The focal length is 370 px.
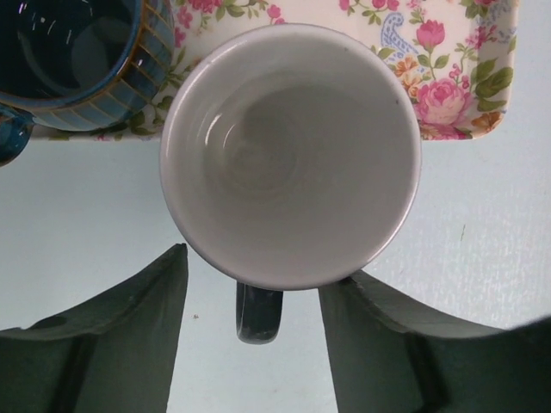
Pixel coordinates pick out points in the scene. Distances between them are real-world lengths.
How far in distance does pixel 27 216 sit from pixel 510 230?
27.1cm

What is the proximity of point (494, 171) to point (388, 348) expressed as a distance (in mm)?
188

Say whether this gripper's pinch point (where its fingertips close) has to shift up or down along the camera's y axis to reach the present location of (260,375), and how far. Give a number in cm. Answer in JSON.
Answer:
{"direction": "down", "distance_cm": 7.9}

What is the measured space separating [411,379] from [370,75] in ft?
0.234

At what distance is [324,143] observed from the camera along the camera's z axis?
120 millimetres

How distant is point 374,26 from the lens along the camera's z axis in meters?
0.195

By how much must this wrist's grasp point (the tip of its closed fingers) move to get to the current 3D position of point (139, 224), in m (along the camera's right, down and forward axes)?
(-0.063, -0.009, 0.045)

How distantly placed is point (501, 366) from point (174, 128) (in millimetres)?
78

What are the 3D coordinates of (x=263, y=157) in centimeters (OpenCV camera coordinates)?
(-0.4, -1.7, 13.0)

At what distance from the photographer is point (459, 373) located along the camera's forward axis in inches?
2.06

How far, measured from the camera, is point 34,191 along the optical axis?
0.183 meters

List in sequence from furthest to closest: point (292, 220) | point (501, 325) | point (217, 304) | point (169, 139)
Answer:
point (501, 325) → point (217, 304) → point (292, 220) → point (169, 139)

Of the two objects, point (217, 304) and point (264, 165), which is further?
point (217, 304)

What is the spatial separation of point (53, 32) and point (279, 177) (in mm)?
137

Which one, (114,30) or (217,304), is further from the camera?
(217,304)

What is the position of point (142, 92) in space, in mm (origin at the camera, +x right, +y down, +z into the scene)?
(-53, -45, 145)

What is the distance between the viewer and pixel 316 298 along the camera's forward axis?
0.700ft

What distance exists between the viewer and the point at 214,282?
8.00 inches

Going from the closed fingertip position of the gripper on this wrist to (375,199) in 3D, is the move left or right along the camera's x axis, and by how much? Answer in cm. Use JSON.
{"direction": "right", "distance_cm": 3.7}

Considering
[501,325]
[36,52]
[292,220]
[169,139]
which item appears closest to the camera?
[169,139]

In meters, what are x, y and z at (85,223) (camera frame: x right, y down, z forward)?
(-0.100, 0.009, 0.189)

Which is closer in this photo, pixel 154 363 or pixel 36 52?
pixel 154 363

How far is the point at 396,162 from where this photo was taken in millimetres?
101

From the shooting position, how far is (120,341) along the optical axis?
0.073 m

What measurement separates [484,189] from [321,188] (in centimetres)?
14.6

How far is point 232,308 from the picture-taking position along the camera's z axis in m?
0.206

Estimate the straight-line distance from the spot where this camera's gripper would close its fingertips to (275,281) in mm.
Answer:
56
